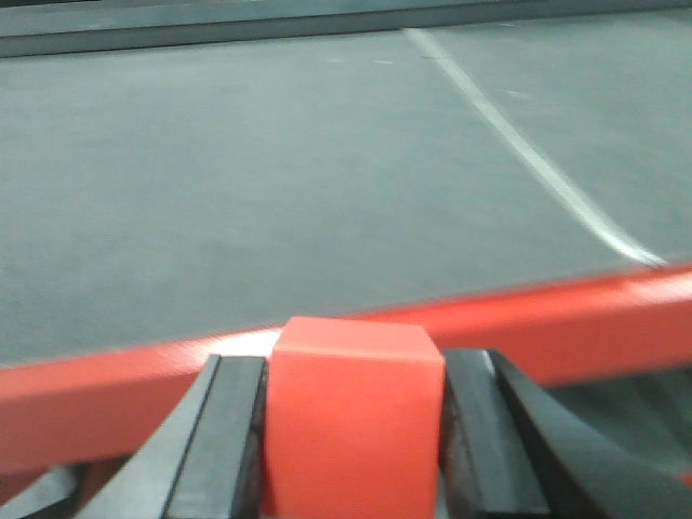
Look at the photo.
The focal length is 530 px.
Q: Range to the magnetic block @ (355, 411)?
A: 9.7 cm
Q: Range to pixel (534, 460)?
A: 7.7 cm
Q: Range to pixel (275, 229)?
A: 57.3 cm
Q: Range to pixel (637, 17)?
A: 114.7 cm
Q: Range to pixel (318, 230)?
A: 56.9 cm
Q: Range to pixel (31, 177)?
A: 67.4 cm
